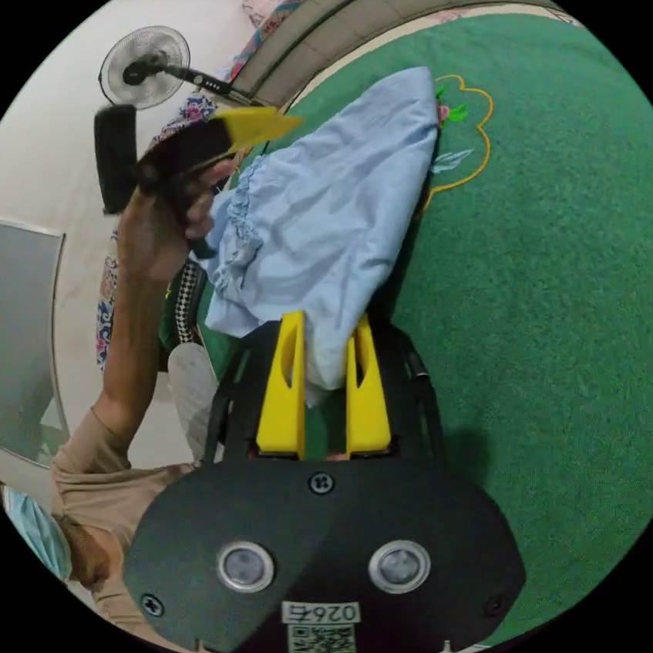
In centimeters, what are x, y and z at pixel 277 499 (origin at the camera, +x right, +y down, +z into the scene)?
(-1.2, 4.2, 4.2)

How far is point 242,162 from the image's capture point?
870mm

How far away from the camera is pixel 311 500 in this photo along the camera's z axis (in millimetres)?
42

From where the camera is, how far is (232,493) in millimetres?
43

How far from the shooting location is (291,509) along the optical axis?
0.041 metres

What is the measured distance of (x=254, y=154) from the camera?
2.429 feet

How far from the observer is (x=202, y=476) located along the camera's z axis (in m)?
0.046

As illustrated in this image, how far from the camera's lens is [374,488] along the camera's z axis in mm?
44

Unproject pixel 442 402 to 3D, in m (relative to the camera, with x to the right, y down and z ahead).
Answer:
(0.089, 0.059, 0.148)

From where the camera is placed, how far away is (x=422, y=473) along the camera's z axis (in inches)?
1.82

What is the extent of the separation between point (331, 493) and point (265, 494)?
0.016 m

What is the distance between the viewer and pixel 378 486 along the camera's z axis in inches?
1.75

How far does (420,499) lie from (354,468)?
1.9 centimetres

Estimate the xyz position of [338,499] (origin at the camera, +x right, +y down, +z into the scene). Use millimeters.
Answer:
(3, 41, 43)

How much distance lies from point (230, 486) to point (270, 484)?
0.037 ft
